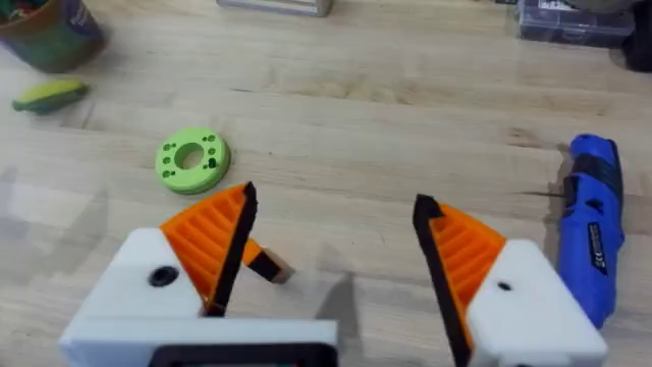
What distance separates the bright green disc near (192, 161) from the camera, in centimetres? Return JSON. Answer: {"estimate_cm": 47.7}
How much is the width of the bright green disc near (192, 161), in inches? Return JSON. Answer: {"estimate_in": 3.5}
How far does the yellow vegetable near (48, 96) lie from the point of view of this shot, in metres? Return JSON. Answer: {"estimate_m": 0.516}
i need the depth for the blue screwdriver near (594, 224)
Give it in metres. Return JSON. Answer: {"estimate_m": 0.352}
